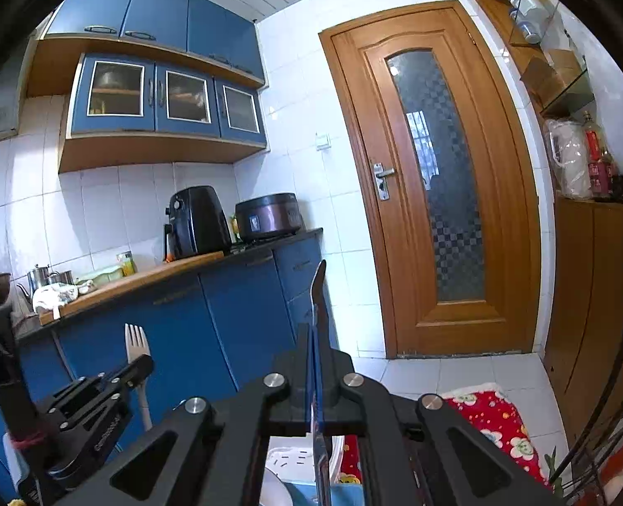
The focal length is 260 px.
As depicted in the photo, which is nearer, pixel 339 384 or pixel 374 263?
pixel 339 384

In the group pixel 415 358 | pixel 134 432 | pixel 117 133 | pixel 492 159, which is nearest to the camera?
pixel 134 432

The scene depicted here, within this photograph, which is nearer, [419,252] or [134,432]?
[134,432]

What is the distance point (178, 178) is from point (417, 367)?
63.88 inches

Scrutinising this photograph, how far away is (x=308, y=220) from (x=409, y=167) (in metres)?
0.608

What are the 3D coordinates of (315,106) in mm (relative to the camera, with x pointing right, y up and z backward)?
(25, 801, -1224)

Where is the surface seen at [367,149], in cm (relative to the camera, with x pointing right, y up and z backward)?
(27.4, 50.6, -115.4)

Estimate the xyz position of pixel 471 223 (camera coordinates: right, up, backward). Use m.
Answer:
(0.737, 0.144, -1.006)

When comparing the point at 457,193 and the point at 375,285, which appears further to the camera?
the point at 375,285

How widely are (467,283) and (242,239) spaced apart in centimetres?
113.0

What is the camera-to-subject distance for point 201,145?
1.068 metres

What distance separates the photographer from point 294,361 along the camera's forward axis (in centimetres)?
9.3

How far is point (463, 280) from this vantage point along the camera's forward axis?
107.2cm

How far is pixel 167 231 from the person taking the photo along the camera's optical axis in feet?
2.895

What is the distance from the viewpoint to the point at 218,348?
73.0 centimetres

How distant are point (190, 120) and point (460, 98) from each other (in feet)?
4.024

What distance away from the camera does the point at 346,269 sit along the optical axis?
4.448 ft

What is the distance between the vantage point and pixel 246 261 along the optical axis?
892 millimetres

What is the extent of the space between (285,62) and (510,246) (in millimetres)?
1597

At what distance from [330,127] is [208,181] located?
754 millimetres

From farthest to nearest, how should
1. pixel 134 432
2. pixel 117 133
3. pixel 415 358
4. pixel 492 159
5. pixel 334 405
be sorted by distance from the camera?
1. pixel 415 358
2. pixel 492 159
3. pixel 117 133
4. pixel 134 432
5. pixel 334 405

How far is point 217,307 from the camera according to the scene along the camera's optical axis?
2.464 ft

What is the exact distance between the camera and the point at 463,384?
925 mm
